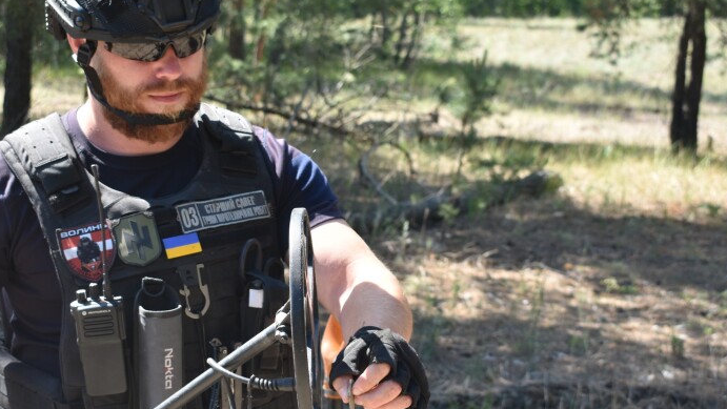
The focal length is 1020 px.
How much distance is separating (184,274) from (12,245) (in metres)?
0.34

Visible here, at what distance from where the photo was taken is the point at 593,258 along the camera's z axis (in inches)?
303

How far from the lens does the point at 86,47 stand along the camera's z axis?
214 cm

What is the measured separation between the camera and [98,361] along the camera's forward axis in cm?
192

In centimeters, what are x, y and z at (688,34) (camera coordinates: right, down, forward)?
(433, -227, 1383)

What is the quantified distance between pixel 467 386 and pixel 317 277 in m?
2.90

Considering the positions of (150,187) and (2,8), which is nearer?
(150,187)

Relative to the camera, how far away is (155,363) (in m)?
1.94

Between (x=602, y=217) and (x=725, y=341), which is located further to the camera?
(x=602, y=217)

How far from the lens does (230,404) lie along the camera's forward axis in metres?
1.95

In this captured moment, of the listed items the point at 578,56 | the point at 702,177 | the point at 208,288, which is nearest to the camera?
the point at 208,288

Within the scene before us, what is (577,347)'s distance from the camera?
18.4 feet

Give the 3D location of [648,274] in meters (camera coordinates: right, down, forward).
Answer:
(2.02, 0.50, 7.30)

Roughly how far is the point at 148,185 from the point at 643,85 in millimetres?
29613

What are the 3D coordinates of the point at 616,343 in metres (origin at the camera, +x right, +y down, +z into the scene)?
(1.41, 0.77, 5.73)

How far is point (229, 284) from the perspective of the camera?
2.12 metres

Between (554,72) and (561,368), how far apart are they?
27.1 metres

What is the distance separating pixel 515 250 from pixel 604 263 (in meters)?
0.67

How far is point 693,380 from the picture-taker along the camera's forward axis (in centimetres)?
510

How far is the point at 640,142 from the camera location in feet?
51.5

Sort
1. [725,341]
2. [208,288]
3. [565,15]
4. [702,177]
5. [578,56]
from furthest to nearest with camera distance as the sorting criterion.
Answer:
[565,15] → [578,56] → [702,177] → [725,341] → [208,288]

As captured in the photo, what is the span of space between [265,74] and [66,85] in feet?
21.4

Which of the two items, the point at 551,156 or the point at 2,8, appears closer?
the point at 2,8
